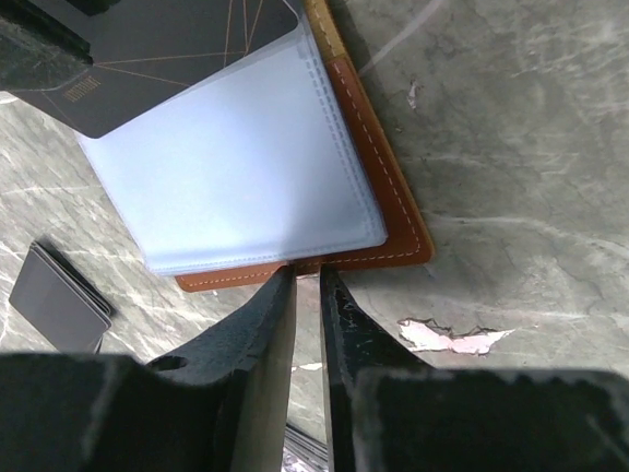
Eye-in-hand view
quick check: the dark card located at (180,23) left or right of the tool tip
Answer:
Pretty sure it's left.
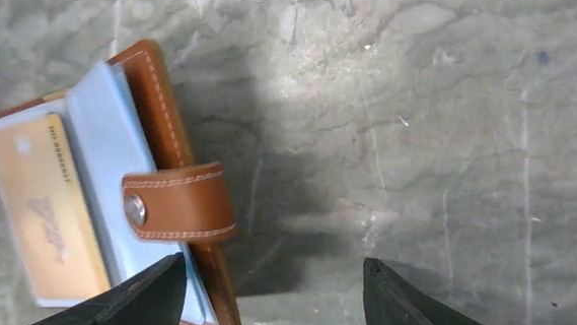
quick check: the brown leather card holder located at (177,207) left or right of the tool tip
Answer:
Pretty sure it's left.
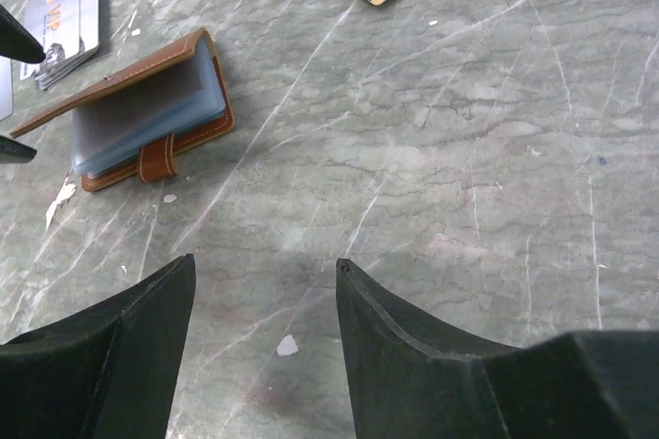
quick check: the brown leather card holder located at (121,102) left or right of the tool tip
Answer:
Pretty sure it's left.
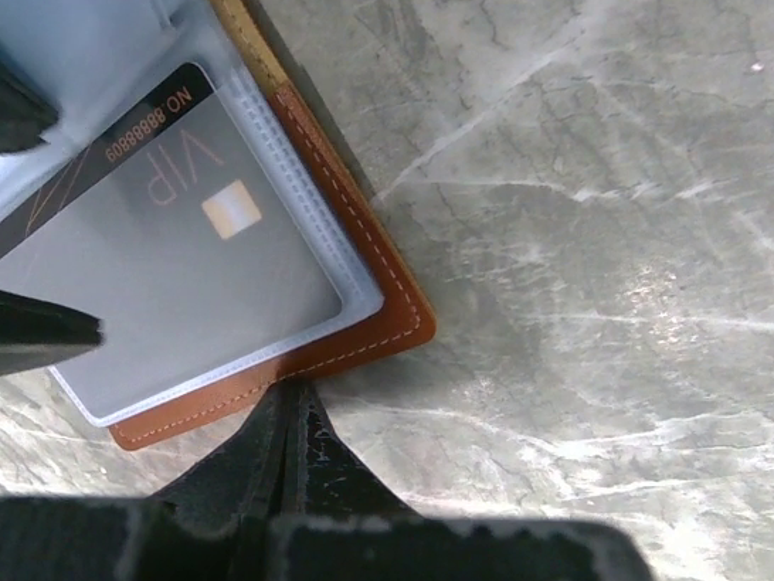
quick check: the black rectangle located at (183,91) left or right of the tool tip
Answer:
Pretty sure it's left.
